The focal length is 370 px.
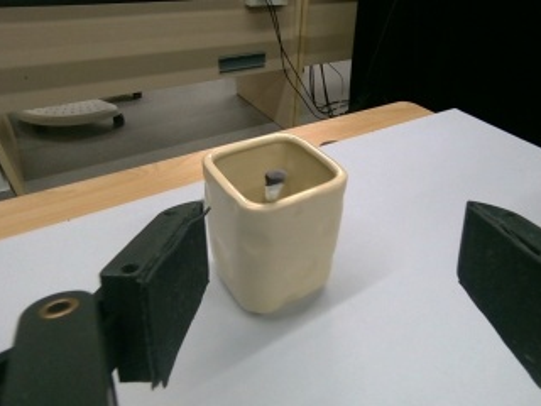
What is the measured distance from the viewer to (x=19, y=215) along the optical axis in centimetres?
39.8

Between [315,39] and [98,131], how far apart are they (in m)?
1.093

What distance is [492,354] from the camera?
0.833 ft

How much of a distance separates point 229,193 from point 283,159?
0.084 meters

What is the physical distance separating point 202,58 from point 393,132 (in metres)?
1.084

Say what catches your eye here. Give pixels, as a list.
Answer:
- thin stick [274,183]

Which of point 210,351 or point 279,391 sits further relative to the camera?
point 210,351

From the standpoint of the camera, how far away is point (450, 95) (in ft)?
4.394

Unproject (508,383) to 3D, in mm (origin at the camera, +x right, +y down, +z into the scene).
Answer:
(161, 122, 237)

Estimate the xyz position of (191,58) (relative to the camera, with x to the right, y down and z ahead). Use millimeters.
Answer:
(-292, -543, 1396)

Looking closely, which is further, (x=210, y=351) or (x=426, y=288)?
(x=426, y=288)

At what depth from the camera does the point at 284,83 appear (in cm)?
172.8

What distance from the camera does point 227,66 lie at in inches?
58.43

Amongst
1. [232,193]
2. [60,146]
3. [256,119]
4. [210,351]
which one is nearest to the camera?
[232,193]

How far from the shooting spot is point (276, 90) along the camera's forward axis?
5.967ft

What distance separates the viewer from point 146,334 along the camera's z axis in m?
0.068

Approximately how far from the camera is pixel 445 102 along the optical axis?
137.1cm

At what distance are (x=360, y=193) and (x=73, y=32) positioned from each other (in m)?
1.172
